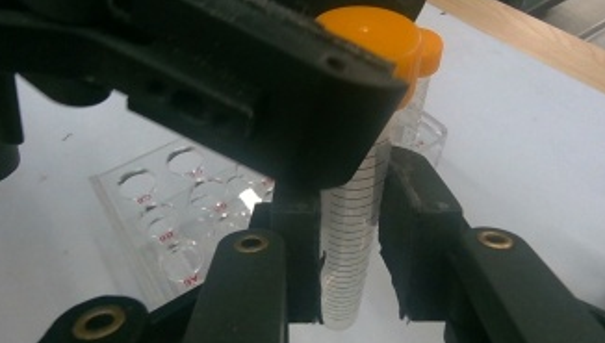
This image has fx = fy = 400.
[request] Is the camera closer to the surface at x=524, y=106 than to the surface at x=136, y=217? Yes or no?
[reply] no
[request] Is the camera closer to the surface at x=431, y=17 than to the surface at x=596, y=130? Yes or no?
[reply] no
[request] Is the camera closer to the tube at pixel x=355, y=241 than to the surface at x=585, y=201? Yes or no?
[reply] yes
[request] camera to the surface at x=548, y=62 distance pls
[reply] approx. 15.2 inches
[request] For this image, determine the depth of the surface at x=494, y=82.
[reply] approx. 13.3 inches
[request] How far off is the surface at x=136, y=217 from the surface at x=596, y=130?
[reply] approx. 12.6 inches
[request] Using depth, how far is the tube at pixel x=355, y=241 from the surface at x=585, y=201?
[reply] approx. 9.1 inches
